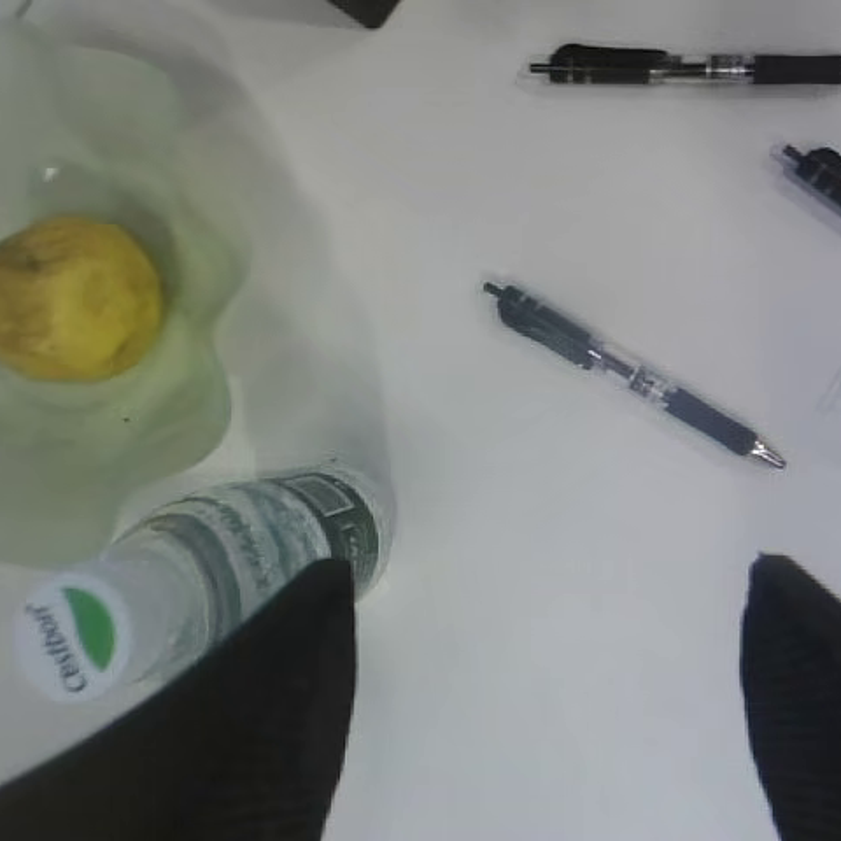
Prompt: Imagine walking toward the camera from a point far beyond both objects along its line of sight. Which would you reach first, the bottle at 139,612 or the yellow pear?
Response: the yellow pear

Prompt: Would cropping away the right half of the photo leave the bottle at 139,612 in it?
Response: yes

Prompt: Should a centred tool travel towards or away from the left side of the frame to grab the yellow pear?
Response: towards

Prompt: If the items were listed from top to bottom as they appear in the image, would the yellow pear come after the bottle at 139,612?
Response: no

Prompt: If a horizontal line swept up the image from its bottom edge, which would it touch first, the bottle at 139,612 or the yellow pear?
Response: the bottle

